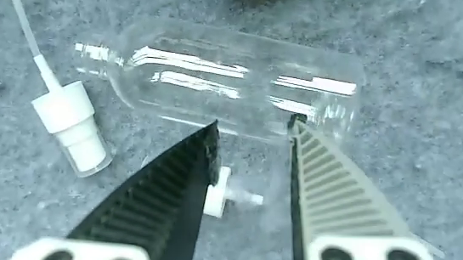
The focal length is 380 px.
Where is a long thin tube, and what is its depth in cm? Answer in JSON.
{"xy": [51, 81], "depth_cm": 17.1}
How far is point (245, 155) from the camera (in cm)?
18.4
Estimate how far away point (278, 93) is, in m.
0.175
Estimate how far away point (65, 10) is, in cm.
17.6
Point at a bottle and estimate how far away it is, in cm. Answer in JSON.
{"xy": [184, 71], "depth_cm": 17.7}
